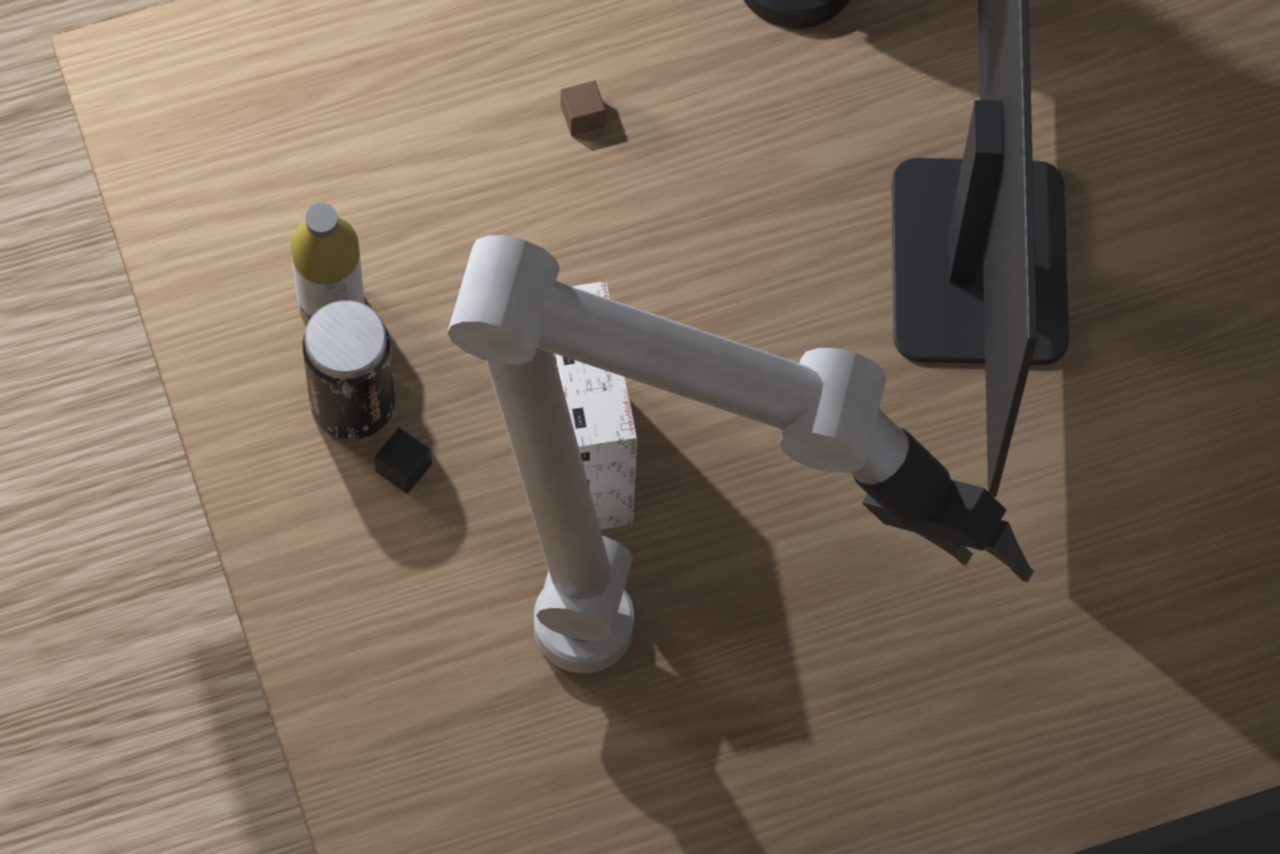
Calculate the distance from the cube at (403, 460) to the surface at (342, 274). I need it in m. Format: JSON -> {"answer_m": 0.18}
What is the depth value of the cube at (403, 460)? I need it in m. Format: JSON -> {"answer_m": 3.81}
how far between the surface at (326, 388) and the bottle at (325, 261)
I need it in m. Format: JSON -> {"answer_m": 0.12}
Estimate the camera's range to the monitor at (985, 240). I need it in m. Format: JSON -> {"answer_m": 3.84}
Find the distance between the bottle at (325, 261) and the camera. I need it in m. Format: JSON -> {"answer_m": 3.77}
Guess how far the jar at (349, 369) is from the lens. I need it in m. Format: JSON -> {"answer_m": 3.72}
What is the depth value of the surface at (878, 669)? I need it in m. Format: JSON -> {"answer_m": 3.77}
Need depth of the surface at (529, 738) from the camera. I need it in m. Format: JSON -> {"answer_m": 3.74}
